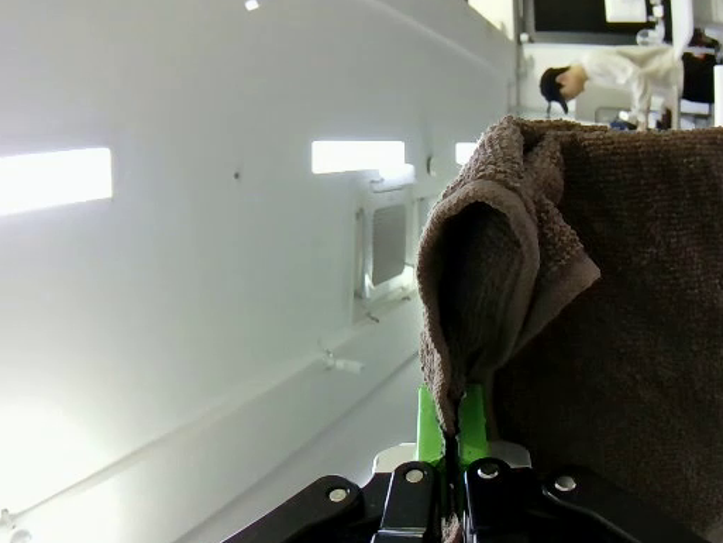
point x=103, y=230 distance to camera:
160 centimeters
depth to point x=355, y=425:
312 centimeters
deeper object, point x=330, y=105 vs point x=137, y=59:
point x=330, y=105
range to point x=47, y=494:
143 centimeters
